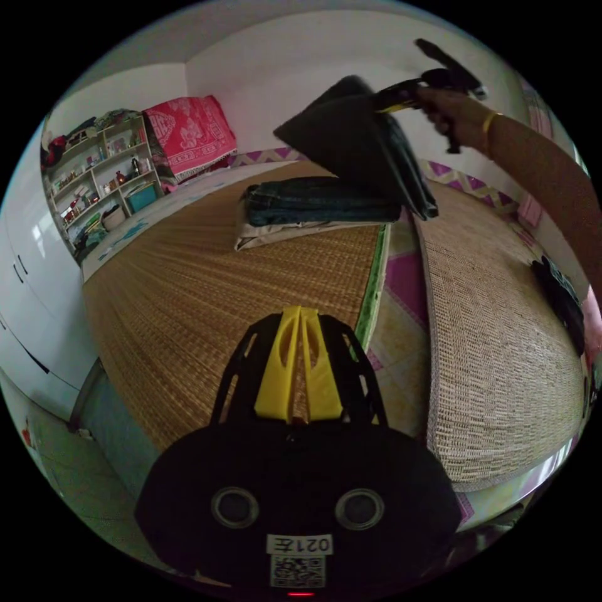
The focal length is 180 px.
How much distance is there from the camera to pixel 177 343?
23.3cm

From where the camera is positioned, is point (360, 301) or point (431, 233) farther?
point (431, 233)

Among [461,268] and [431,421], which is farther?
[461,268]

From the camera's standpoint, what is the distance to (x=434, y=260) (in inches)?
13.63

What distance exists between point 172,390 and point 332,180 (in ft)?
2.004

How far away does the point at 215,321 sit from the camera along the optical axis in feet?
0.842

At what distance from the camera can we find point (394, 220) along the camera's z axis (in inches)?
16.24

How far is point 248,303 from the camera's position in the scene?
27.6cm

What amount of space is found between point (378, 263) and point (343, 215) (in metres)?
0.158

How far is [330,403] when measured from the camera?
0.208 ft

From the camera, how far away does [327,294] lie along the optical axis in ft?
0.920

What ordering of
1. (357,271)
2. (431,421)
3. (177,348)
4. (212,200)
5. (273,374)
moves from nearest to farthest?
(273,374) < (431,421) < (177,348) < (357,271) < (212,200)

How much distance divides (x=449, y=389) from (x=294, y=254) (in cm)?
35.6

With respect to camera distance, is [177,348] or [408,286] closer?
[177,348]

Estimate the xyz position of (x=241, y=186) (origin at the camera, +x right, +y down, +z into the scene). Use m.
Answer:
(-0.371, -0.689, 0.843)

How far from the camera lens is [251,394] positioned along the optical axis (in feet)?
0.217

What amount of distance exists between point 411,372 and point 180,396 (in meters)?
0.319

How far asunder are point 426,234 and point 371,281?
0.320 meters

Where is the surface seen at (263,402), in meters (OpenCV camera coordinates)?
(-0.017, 0.039, 0.063)

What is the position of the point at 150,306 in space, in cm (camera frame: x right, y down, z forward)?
(-33.1, 0.1, 29.2)

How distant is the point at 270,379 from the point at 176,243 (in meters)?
0.600

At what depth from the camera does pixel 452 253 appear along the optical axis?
36.9 cm

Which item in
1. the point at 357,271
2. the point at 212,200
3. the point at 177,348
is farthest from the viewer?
the point at 212,200
